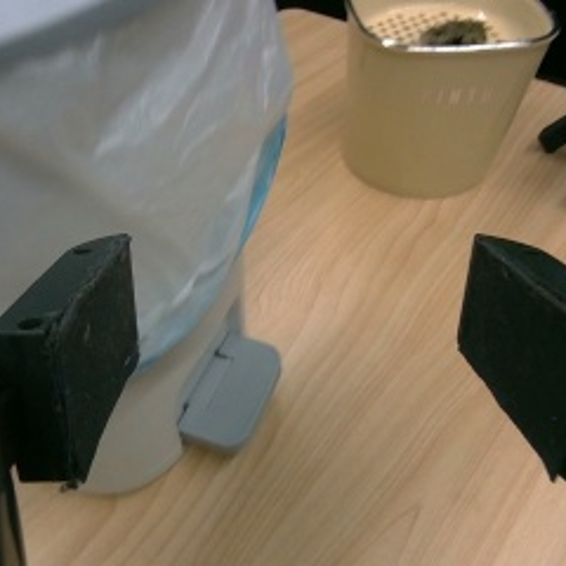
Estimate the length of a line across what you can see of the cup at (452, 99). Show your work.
True size ≈ 12.7 cm
Opposite edges: (347, 99), (520, 99)
Size in the image = 520 − 347 = 173 px
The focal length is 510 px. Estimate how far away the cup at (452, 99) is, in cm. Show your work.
Distance from the camera = focal length × true size / size in the image = 510 × 12.7 / 173 = 37.4 cm
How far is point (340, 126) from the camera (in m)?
0.510
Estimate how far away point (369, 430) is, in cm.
30.0
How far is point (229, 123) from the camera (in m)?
0.163
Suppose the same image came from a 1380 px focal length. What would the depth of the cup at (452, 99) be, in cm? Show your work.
Distance from the camera = focal length × true size / size in the image = 1380 × 12.7 / 173 = 101.3 cm
